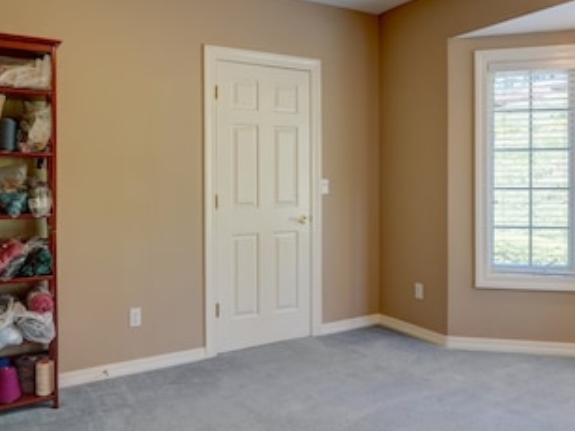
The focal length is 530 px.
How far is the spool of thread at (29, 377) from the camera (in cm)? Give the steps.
Opposite edges: (32, 355), (26, 394)
True size ≈ 21.4 cm
Size in the image = √((32 - 26)² + (394 - 355)²) = 39 px
Depth = focal length × true size / size in the image = 530 × 21.4 / 39 = 290.8 cm
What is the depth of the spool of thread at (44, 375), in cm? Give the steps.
Opposite edges: (44, 358), (44, 397)
True size ≈ 21.0 cm
Size in the image = 397 - 358 = 39 px
Depth = focal length × true size / size in the image = 530 × 21.0 / 39 = 285.4 cm
